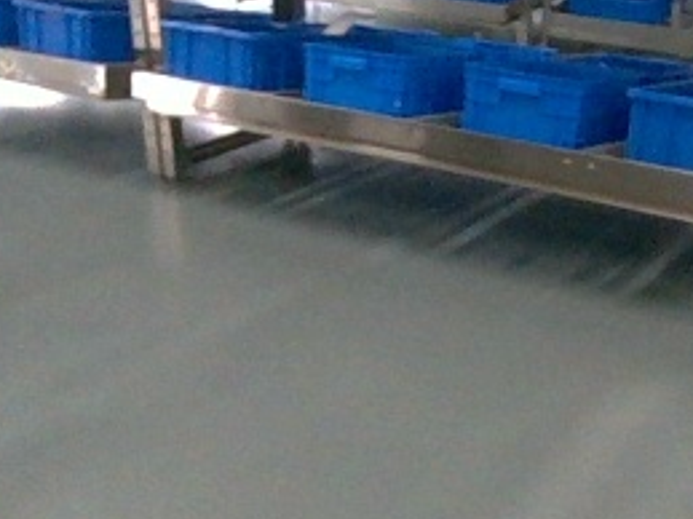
The spot at 678,185 and the spot at 327,49: which of them is farther from the lens?
Answer:
The spot at 327,49.
What depth would a depth sensor at the camera report for the spot at 193,54? Give it in cm. No need to be exact.
Answer:
About 306 centimetres.
Checking: how far is the spot at 408,97 from my camera right now? Give it in cm. No need to be exact.
Answer:
About 270 centimetres.
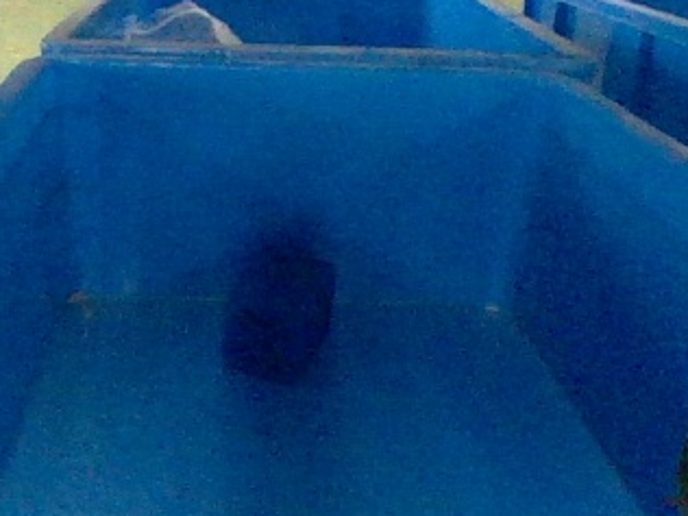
The spot at 318,499 and the spot at 673,94: which of them is farther from the lens?
Answer:
The spot at 673,94.
What depth would a depth sensor at the camera report for the spot at 538,332? Give it in cm. No need to be exact.
Answer:
About 53 centimetres.
Checking: how far is the spot at 560,495 from my camera right now? Give it in cm. No need to be exact.
Answer:
About 43 centimetres.
